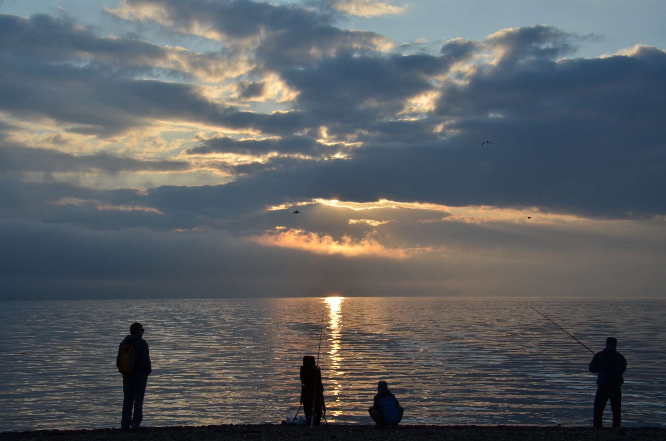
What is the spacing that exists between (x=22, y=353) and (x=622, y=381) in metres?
32.1

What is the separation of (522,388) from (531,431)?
8.99m

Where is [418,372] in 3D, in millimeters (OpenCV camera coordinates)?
(3777, 6727, 22891)

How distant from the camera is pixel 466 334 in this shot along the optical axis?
1759 inches

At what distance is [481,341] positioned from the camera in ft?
124

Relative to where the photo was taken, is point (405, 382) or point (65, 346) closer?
point (405, 382)

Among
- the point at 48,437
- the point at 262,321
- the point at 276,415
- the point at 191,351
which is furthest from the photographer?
the point at 262,321

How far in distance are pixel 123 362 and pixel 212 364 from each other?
49.2ft

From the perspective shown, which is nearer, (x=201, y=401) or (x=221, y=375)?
(x=201, y=401)

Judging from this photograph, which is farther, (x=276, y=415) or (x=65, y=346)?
(x=65, y=346)

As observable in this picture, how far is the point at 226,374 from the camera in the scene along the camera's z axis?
2233 cm

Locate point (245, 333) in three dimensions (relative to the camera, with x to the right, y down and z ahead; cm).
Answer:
(-805, 1035, 4750)

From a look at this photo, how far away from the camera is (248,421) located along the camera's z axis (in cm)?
1428

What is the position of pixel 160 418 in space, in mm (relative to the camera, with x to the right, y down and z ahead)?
(-4879, 5595, 14602)

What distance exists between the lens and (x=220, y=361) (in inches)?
1057

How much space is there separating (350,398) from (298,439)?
288 inches

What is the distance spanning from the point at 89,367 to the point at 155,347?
354 inches

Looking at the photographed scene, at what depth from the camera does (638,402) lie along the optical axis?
16.7m

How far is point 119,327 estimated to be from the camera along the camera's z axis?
56.2m

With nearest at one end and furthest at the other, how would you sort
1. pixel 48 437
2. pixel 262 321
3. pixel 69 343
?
pixel 48 437
pixel 69 343
pixel 262 321

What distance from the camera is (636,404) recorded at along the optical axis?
643 inches

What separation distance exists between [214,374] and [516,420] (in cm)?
1307

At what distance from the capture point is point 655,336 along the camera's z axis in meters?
41.8
